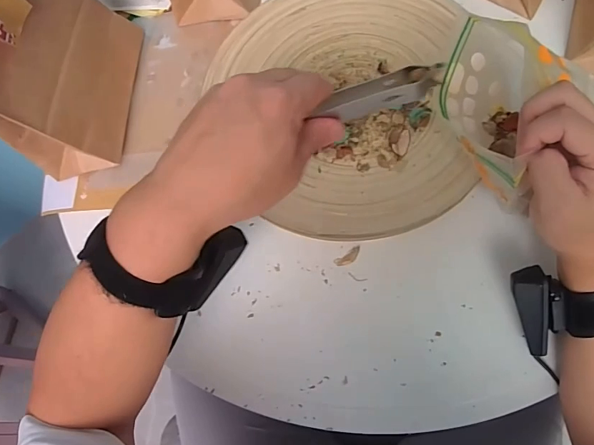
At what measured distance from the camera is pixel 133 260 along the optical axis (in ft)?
0.779

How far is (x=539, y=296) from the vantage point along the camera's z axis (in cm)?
29.2

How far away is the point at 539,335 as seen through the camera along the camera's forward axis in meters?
0.300

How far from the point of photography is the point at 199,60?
19.55 inches

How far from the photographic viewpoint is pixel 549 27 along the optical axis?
1.352 ft

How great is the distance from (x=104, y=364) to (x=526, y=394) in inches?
13.27

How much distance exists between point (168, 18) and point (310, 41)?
22.7 centimetres

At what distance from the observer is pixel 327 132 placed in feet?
0.960

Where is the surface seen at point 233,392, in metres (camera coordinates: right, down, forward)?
(-0.059, 0.157, 0.382)

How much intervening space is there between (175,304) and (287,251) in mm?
154

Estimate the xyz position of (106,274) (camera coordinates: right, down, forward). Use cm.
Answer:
(-11.2, 3.0, 23.9)

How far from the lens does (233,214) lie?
0.818ft

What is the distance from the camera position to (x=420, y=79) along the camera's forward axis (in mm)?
290

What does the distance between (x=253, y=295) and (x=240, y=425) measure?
6.53 inches

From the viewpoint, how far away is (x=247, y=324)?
1.297 feet

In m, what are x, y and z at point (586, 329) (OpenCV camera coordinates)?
(0.212, 0.078, 0.265)
